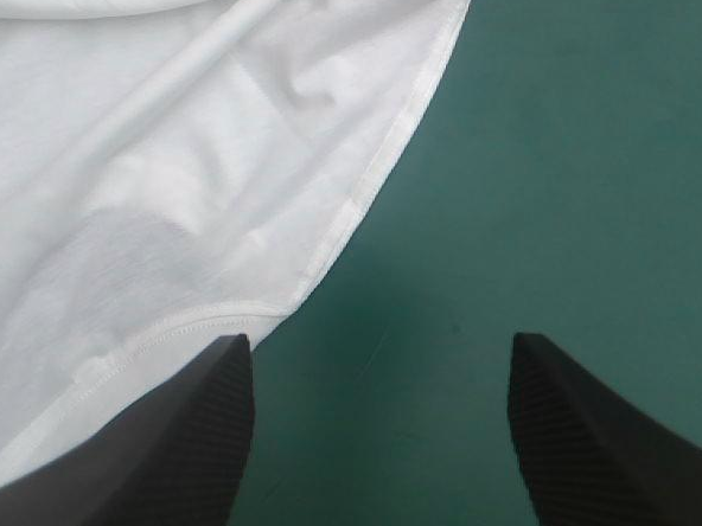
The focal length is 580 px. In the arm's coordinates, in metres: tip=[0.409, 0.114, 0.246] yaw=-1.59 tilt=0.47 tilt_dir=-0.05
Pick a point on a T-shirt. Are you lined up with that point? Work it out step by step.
T-shirt: pixel (171, 143)
Where the gripper would land: (365, 325)
Error right in the image ≈ -0.094 m
Error up in the image ≈ 0.083 m
Image right, in the arm's axes = (cos(yaw), sin(yaw)) = (cos(-1.59), sin(-1.59)) = (-0.019, -1.000)
Image up, in the arm's axes = (-sin(yaw), cos(yaw)) = (1.000, -0.019)
Move = error right · image right + error up · image up = -0.094 · (-0.019, -1.000) + 0.083 · (1.000, -0.019) = (0.085, 0.092) m
New position = tip + move = (0.409, 0.114) + (0.085, 0.092) = (0.494, 0.206) m
Length of the move = √(0.085² + 0.092²) = 0.125 m
Lined up (within 0.02 m)? 0.125 ≥ 0.02, so no
